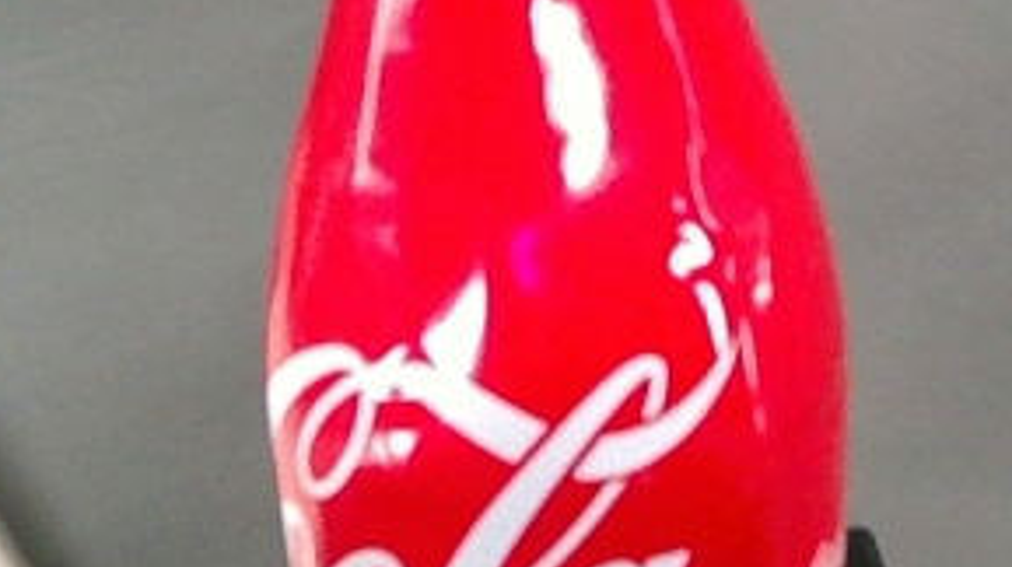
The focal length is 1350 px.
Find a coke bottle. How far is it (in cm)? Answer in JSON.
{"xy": [562, 348], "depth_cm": 9.8}
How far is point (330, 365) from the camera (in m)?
0.103
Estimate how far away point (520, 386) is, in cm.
9.8
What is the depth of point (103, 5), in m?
0.298
